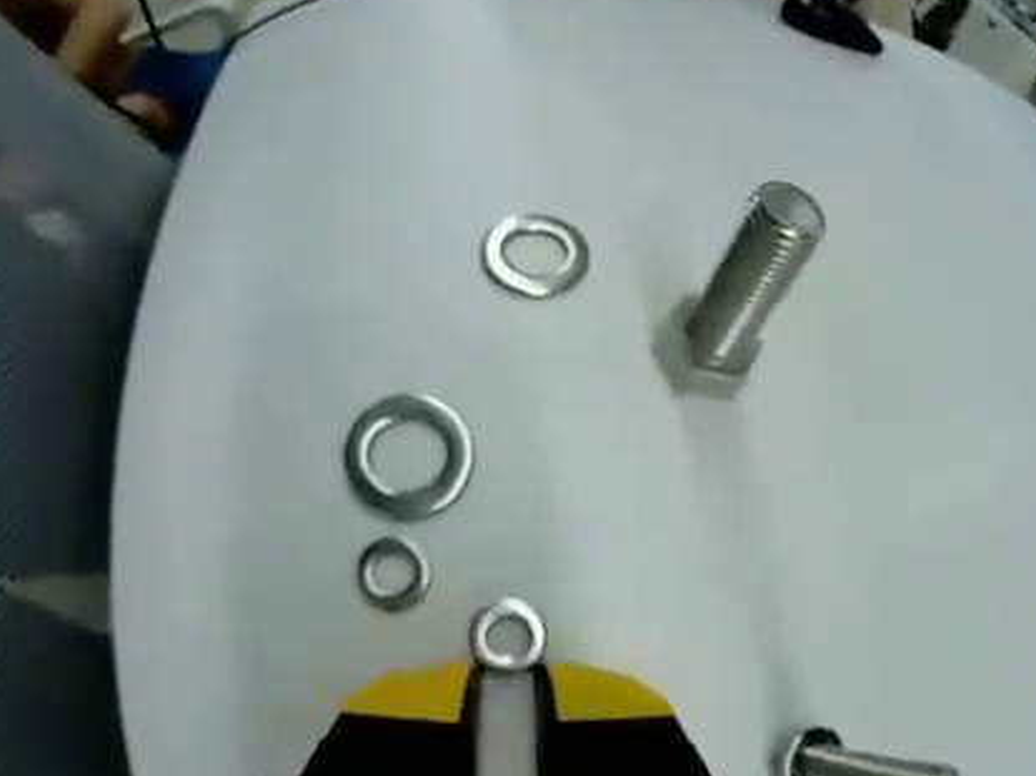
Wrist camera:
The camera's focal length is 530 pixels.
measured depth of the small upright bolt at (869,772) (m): 0.078
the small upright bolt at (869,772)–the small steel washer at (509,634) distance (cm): 9.8
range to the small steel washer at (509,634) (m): 0.126
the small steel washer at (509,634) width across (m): 0.018
